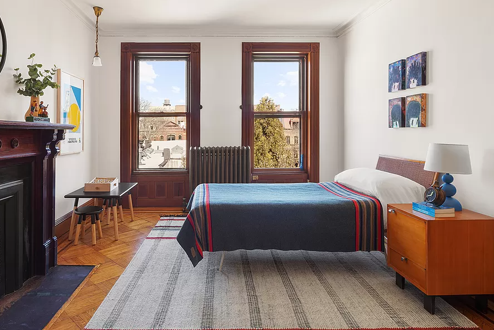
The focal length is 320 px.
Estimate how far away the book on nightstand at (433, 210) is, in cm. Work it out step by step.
Edge pixels: (412, 205), (454, 215)
Actual size ≈ 29.7 cm
Apparent size = √((454 - 412)² + (215 - 205)²) = 43 px
Distance from the camera = focal length · actual size / apparent size = 320 · 29.7 / 43 = 221.0 cm
